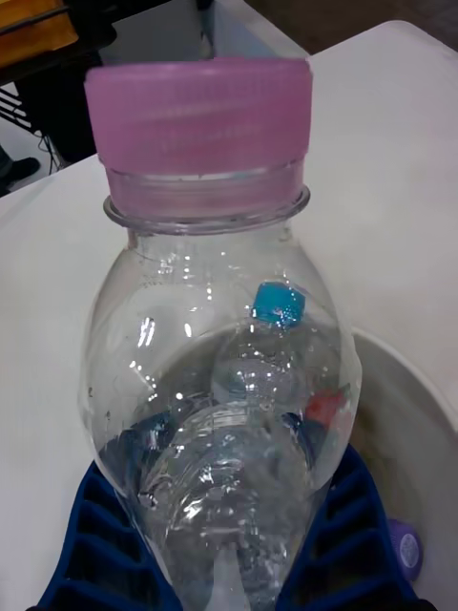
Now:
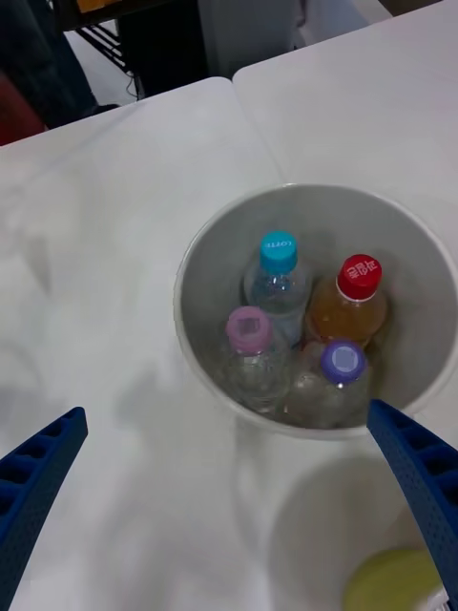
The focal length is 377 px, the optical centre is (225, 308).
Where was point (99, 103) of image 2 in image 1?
[14, 159]
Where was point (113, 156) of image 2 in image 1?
[23, 248]
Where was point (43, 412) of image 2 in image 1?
out of view
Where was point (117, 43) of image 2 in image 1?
[19, 103]
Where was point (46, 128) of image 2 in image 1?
out of view
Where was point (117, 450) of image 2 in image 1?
out of view
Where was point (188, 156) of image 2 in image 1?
[109, 238]
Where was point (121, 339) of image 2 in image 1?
[61, 481]
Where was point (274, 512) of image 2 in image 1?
out of view
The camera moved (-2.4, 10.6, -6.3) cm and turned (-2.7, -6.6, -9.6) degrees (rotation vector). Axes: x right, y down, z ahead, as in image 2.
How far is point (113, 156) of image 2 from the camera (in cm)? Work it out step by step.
In image 1: (23, 248)
Lens distortion: small
Corrected for the turn = (23, 248) rotated by (2.7, 6.6, 9.6) degrees = (87, 205)
Parallax in y = 205 - 156 = 49 px
Pixels from centre = 205 - 308 = -103 px
Depth = (focal length · move down - pixels from centre · move ahead) / parallax = (377 · 10.6 - (-103) · (-6.3)) / 49 = (3996.2 - 648.9) / 49 = 3347.3 / 49 = 68.3 cm
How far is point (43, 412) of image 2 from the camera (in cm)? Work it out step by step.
In image 1: out of view, so can't triangulate
Depth ≈ 49.0 cm
